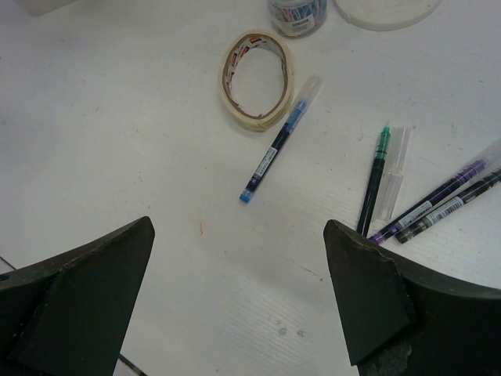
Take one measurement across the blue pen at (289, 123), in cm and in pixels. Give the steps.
Real span ≈ 14.6 cm
Edges: (242, 202), (318, 76)
Span in pixels = √((318 − 242)² + (202 − 76)²) = 147 px
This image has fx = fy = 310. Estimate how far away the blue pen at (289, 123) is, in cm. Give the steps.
Distance from the camera = focal length × real span / span in pixels = 310 × 14.6 / 147 = 30.8 cm
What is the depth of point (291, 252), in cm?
27.5
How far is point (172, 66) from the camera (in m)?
0.350
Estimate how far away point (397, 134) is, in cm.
27.4
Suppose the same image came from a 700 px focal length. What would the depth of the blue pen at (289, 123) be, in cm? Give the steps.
Distance from the camera = focal length × real span / span in pixels = 700 × 14.6 / 147 = 69.5 cm
